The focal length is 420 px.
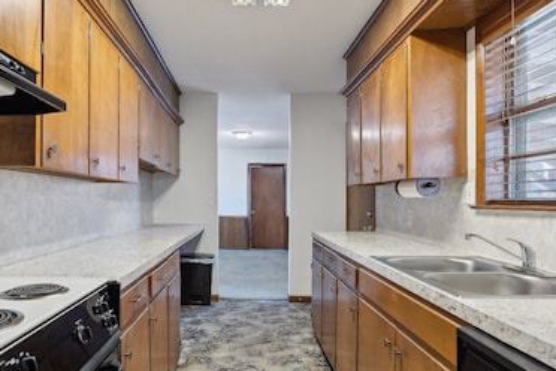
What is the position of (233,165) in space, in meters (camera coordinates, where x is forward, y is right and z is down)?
(10.03, -1.09, -0.47)

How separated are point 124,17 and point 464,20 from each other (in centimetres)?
195

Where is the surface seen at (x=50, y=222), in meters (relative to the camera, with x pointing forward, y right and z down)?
(2.21, -1.26, 0.20)

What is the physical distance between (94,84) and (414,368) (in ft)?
6.31

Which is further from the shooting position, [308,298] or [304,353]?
[308,298]

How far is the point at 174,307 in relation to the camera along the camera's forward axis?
8.84 ft

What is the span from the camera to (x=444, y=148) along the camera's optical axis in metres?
2.50

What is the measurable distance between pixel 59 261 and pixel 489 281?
1.93 metres

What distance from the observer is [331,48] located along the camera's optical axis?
140 inches

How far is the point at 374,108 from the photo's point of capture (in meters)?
3.15

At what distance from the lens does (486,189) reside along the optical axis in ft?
7.65

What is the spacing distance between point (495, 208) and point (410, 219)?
1072mm

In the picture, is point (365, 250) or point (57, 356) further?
point (365, 250)

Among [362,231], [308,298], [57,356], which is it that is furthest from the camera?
[308,298]

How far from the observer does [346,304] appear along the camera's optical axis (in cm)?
254

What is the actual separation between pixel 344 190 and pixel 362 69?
1.93 metres

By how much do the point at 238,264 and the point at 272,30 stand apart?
531cm

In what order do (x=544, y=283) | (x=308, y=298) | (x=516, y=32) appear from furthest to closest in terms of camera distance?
(x=308, y=298)
(x=516, y=32)
(x=544, y=283)

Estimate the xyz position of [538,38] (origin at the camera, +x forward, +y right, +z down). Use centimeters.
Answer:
(200, 113, -64)

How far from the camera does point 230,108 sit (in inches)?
228

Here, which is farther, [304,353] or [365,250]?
[304,353]

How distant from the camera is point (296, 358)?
325 centimetres

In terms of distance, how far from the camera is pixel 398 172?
270cm
